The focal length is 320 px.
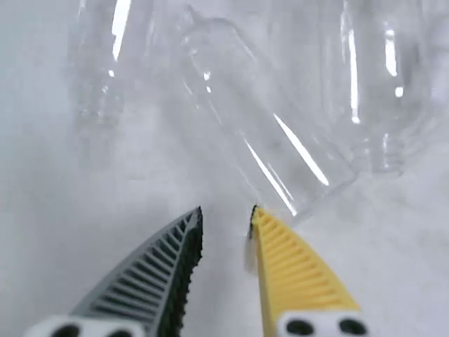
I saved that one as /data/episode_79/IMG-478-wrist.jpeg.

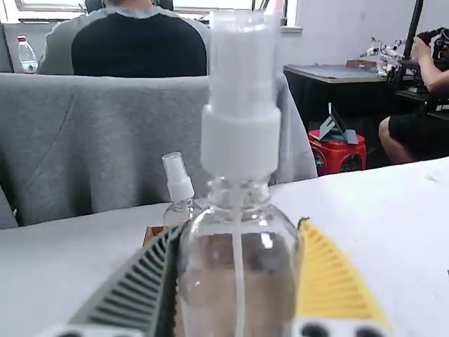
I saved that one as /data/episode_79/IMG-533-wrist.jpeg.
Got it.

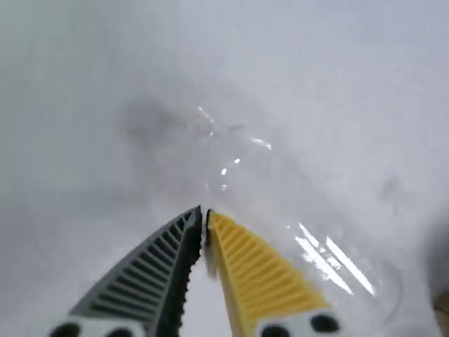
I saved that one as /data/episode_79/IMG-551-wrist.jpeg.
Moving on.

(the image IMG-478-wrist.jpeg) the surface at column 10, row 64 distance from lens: 20.7 centimetres
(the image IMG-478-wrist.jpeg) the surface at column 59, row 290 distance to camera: 16.2 centimetres
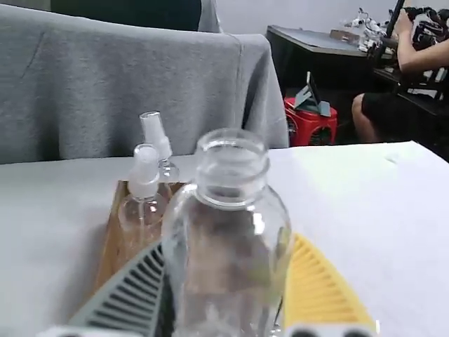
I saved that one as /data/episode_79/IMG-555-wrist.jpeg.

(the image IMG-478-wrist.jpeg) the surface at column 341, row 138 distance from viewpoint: 16.3 centimetres
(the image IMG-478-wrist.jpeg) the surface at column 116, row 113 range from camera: 18.6 centimetres
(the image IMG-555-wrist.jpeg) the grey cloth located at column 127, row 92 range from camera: 44.2 centimetres
